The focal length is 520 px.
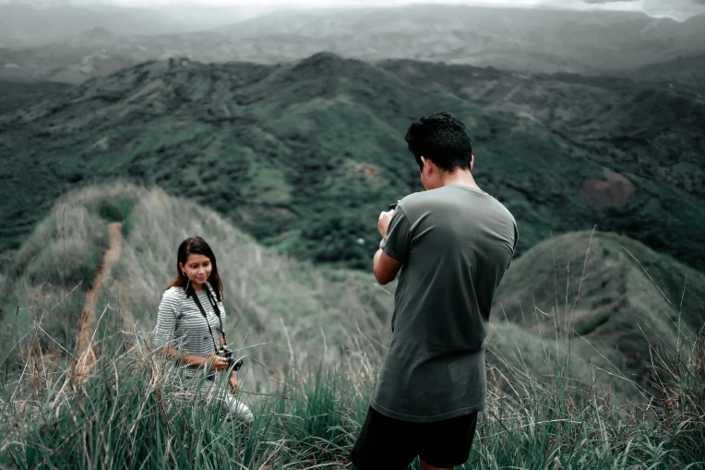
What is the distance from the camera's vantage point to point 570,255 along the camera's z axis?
6167 mm

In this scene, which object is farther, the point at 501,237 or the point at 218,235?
the point at 218,235

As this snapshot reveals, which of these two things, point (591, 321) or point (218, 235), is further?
point (218, 235)

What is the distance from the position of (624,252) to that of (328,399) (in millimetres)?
4743

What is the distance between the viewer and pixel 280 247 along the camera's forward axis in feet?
24.9

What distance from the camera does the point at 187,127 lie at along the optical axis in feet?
28.1

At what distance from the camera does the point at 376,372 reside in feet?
9.90

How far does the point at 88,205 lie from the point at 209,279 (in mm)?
4176

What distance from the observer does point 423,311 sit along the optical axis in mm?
1493

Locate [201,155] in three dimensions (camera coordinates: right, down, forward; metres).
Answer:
(-2.42, -1.27, 8.28)

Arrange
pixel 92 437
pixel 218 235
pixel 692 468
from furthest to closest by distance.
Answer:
pixel 218 235 > pixel 692 468 > pixel 92 437

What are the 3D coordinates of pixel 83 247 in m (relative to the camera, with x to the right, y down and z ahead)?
(-2.53, 0.12, 4.86)

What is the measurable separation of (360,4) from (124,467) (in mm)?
9113

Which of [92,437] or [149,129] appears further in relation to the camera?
[149,129]

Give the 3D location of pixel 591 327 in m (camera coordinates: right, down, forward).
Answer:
(2.48, 0.96, 5.36)

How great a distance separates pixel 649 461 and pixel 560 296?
4094mm

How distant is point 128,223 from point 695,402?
544 centimetres

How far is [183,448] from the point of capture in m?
1.62

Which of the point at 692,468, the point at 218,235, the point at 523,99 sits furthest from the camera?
the point at 523,99

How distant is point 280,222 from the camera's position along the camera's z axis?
8.03 meters

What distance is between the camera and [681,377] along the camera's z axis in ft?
7.45

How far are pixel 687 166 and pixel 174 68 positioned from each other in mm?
8561

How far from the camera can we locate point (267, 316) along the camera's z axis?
18.5 ft
